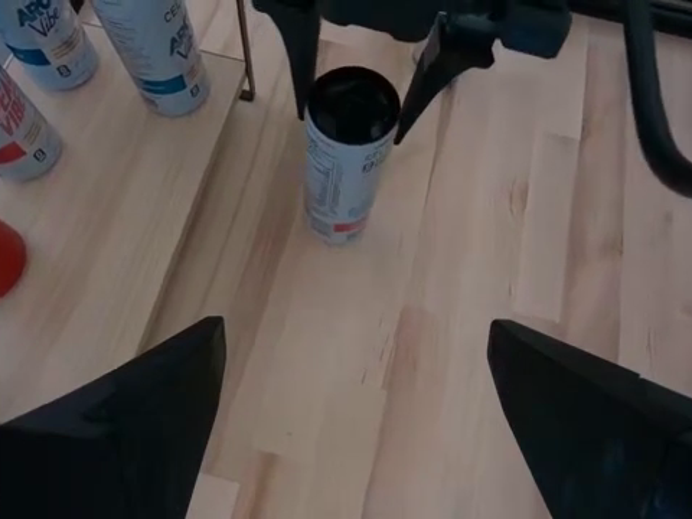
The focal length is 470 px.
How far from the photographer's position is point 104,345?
1.053ft

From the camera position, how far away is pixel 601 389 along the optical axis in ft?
0.245

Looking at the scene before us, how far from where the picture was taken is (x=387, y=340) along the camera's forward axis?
1.264 ft

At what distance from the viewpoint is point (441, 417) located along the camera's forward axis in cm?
36.9

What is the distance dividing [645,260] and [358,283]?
0.864ft

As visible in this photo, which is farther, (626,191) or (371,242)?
(626,191)

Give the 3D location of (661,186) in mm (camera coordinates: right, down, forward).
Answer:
(302, -70, 458)

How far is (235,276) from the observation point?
39.2 centimetres

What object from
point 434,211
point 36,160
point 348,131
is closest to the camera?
point 348,131

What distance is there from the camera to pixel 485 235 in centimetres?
42.5

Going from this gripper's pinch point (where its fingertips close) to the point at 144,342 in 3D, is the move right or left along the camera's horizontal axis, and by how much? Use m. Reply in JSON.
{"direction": "left", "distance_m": 0.153}

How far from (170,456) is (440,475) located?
330mm

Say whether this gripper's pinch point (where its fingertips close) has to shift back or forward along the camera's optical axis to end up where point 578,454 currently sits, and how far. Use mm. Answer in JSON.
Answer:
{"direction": "back", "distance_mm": 30}

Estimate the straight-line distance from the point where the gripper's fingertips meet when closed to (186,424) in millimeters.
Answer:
47

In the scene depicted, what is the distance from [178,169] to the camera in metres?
0.370

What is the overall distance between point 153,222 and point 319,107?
0.166 m

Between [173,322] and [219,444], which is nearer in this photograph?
[219,444]

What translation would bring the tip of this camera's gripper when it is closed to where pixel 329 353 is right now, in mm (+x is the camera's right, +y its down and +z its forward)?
(-20, 56, 268)

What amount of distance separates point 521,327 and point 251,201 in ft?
1.124

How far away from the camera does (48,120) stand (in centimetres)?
37.3

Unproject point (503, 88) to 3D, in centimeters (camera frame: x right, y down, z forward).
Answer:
(16.0, -17.3, 48.0)

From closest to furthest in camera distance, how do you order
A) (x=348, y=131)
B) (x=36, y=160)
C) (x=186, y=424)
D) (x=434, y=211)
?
(x=186, y=424), (x=348, y=131), (x=36, y=160), (x=434, y=211)

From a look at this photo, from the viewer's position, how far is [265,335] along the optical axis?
37.8 centimetres

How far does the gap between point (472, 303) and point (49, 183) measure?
357 millimetres

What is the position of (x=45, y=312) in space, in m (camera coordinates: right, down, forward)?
(-0.216, 0.038, 0.324)

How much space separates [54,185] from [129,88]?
104mm
